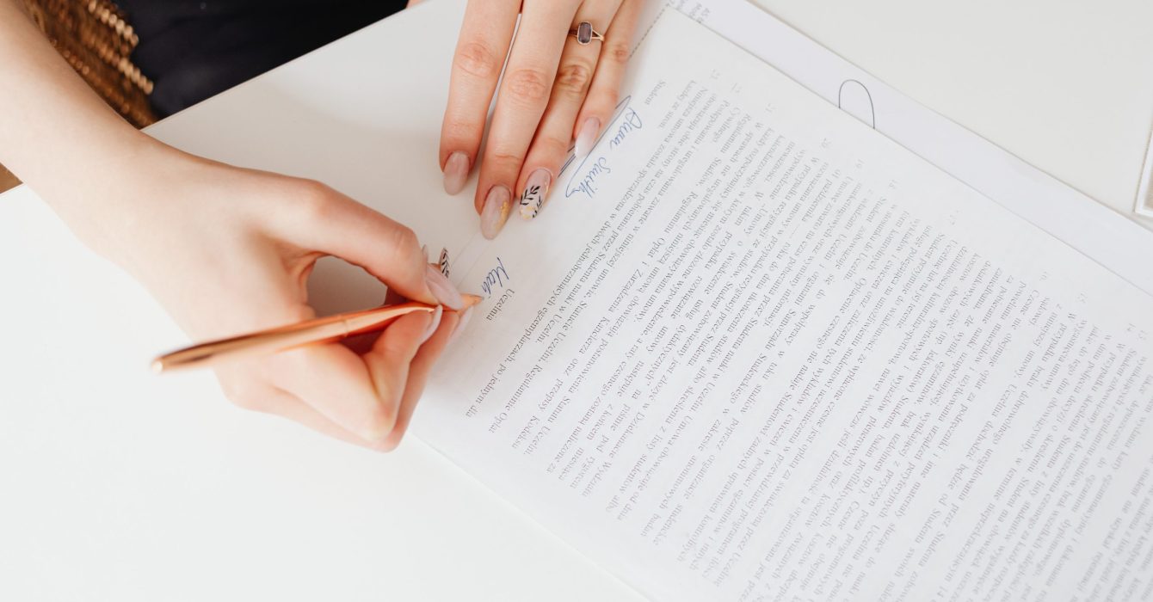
between the rose gold pen at pixel (293, 335) and the spot at (116, 484) which is further from camera
=> The spot at (116, 484)
From the viewpoint of this shot, is the spot at (471, 107) under 240 mm away? Reply YES or NO.
=> NO
Give me the range from the camera to the spot at (791, 334).
=> 481 mm
distance camera the spot at (960, 354)
=> 486 mm
The spot at (471, 107) and the spot at (960, 354): distance?
=> 291 mm
